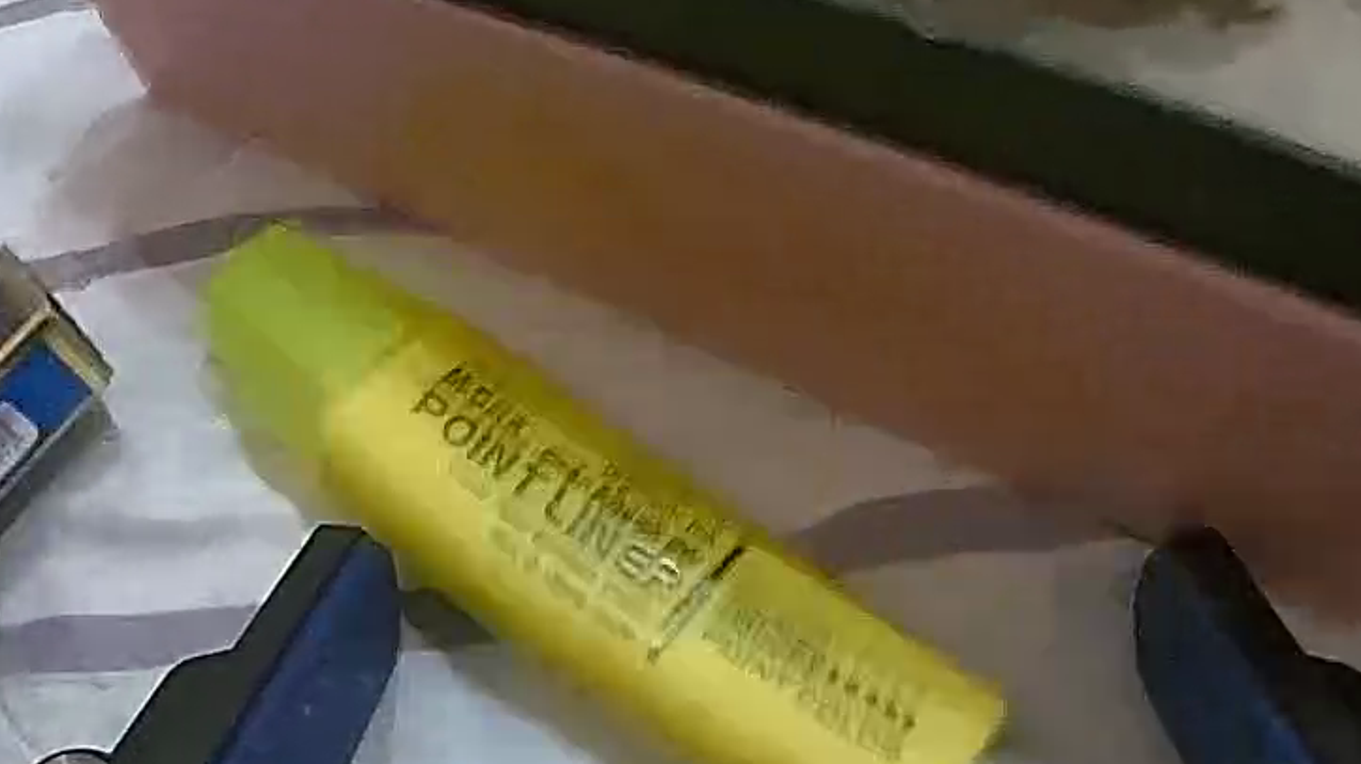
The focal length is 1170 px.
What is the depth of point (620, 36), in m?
0.10
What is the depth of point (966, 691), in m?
0.10
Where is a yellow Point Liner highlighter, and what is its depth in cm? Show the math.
Location: (454, 452)
Edge pixels: (514, 639), (645, 451)
Span in the image = √((645 − 514)² + (639 − 451)²) = 229 px
Actual span ≈ 2.4 cm
Depth = focal length × actual span / span in the image = 1170 × 2.4 / 229 = 12.3 cm
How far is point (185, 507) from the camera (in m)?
0.13
